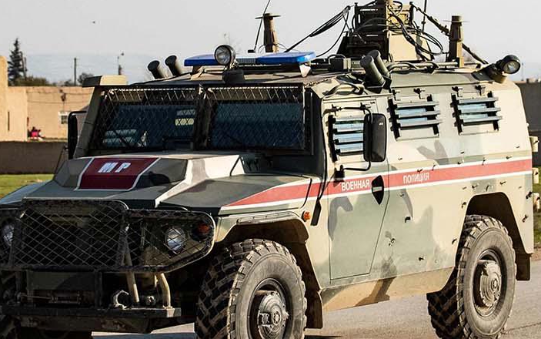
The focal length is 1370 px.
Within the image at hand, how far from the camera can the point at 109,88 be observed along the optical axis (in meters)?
11.6

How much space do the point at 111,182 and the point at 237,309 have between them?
1.41m

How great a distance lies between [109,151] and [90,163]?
0.91 metres

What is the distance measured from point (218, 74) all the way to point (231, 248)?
96.5 inches

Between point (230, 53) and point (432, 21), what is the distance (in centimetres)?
381

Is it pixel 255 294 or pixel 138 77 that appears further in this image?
pixel 138 77

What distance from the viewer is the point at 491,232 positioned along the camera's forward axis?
12.8 m

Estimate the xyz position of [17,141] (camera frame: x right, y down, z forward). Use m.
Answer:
(-9.04, -0.99, 48.63)

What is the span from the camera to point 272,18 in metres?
14.1

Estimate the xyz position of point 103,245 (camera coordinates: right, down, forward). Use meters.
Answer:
(-1.18, 0.54, 9.67)

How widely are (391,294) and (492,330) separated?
1554 millimetres

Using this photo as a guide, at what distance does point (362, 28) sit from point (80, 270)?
5.53m

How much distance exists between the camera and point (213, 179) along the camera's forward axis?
10.3m

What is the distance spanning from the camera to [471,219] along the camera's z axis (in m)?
12.8

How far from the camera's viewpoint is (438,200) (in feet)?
39.5

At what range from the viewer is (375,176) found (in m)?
11.2

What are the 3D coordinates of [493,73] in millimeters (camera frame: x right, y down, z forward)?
(2163, -935, 13561)

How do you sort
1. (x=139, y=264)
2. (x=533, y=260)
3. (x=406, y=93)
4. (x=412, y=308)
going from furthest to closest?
(x=533, y=260) > (x=412, y=308) > (x=406, y=93) > (x=139, y=264)

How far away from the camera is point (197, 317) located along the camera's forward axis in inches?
379

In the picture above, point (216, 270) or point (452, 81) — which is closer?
point (216, 270)

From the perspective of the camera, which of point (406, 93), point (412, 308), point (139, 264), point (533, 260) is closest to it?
point (139, 264)

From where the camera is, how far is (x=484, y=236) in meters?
12.7
